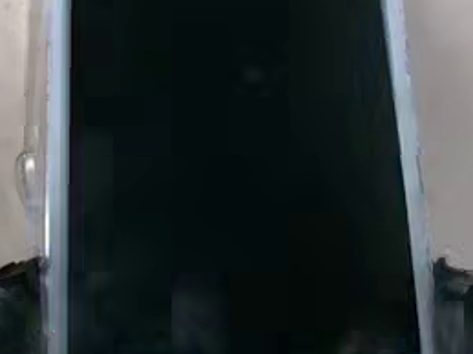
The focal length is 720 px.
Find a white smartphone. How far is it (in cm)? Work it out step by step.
Location: (238, 252)
Endpoints: (47, 151), (415, 134)
Span in the image = sqrt((415 - 47)^2 + (151 - 134)^2) = 368 px
True span ≈ 5.6 cm
Depth = focal length * true span / span in the image = 720 * 5.6 / 368 = 11.0 cm
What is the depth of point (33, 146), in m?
0.122
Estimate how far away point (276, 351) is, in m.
0.100
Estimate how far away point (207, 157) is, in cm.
10.5
